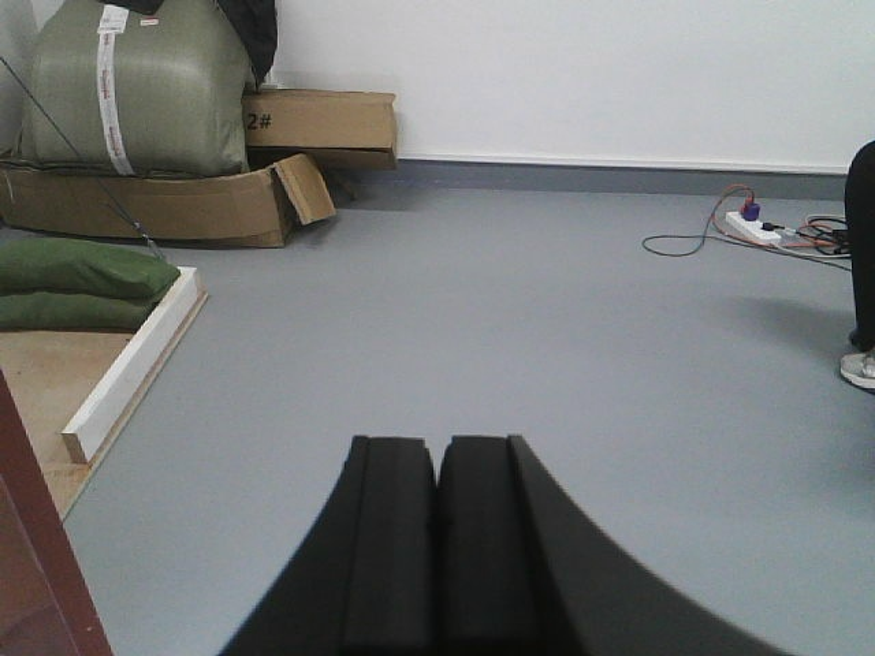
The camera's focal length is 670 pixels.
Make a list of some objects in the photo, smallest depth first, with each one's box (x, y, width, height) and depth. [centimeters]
1. wooden tray: [0, 268, 206, 249]; 151.2 cm
2. green sandbag: [0, 238, 179, 61]; 166.9 cm
3. green sandbag: [0, 291, 160, 40]; 169.0 cm
4. green sandbag: [19, 0, 233, 176]; 194.5 cm
5. cardboard box: [0, 154, 336, 93]; 208.5 cm
6. cardboard box: [243, 89, 155, 80]; 222.8 cm
7. black cable: [796, 215, 54, 41]; 226.6 cm
8. white power strip: [726, 212, 56, 34]; 226.7 cm

